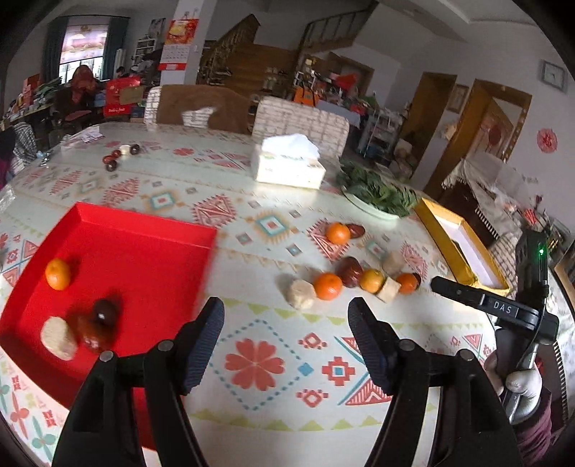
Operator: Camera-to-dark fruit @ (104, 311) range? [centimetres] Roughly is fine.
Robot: 14 centimetres from the camera.
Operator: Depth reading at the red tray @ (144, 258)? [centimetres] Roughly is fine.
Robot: I'd say 23 centimetres.
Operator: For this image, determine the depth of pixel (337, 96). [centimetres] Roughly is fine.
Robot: Close to 250 centimetres.
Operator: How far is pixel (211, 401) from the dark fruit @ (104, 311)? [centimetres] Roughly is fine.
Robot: About 13 centimetres.
